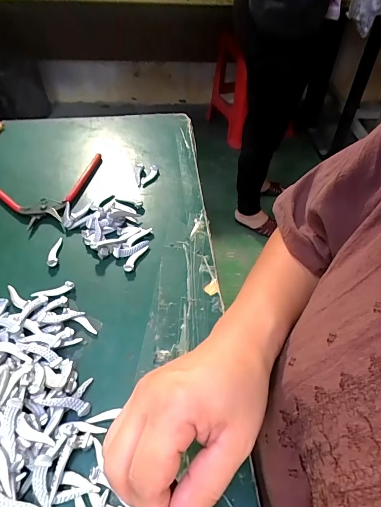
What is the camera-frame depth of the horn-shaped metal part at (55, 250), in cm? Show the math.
Opposite edges: (59, 237), (52, 267)
Real span across the line of sight ≈ 3.3 cm
Apparent span = √((59 − 52)² + (267 − 237)²) = 31 px
Focal length ≈ 340 px
Distance from the camera = focal length × real span / apparent span = 340 × 3.3 / 31 = 36.2 cm
